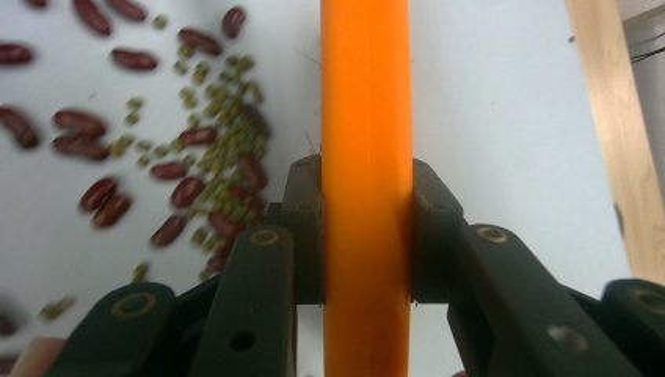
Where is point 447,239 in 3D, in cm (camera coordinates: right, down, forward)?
(2.3, 1.0, 6.8)

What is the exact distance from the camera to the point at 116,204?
13.0cm

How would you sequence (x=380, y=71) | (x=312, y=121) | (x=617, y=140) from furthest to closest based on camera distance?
(x=617, y=140) > (x=312, y=121) > (x=380, y=71)

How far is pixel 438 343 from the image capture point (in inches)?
7.43

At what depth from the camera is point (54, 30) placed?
125mm

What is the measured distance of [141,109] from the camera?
13.5cm

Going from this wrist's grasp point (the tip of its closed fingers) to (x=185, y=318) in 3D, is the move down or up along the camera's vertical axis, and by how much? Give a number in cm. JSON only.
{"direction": "down", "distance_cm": 1.7}

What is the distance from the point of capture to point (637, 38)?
1.077 meters

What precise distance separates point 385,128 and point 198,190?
100 millimetres

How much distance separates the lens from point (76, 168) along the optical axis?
0.415ft

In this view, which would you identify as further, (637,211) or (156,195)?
(637,211)

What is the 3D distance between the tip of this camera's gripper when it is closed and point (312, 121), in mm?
65

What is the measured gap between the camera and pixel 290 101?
0.520 ft

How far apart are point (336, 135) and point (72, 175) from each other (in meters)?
0.113

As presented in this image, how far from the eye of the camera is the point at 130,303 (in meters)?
0.055

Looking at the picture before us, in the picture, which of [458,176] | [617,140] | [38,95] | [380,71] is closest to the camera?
[380,71]

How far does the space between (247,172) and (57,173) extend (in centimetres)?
6.9

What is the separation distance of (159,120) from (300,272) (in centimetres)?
10.3

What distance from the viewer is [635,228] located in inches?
11.15

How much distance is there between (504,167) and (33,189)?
0.761 feet

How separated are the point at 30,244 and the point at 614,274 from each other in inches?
13.65

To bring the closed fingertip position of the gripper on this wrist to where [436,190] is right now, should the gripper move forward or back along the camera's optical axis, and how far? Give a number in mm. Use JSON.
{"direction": "back", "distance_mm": 39}

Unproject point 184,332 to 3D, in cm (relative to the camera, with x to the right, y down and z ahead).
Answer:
(-2.7, 2.6, 6.1)

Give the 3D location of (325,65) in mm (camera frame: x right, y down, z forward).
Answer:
(-1, -25, 70)

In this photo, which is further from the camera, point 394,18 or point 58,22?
point 58,22

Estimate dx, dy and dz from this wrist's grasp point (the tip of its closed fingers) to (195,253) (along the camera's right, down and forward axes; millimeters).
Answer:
(-66, 21, 29)

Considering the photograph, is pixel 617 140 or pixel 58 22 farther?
pixel 617 140
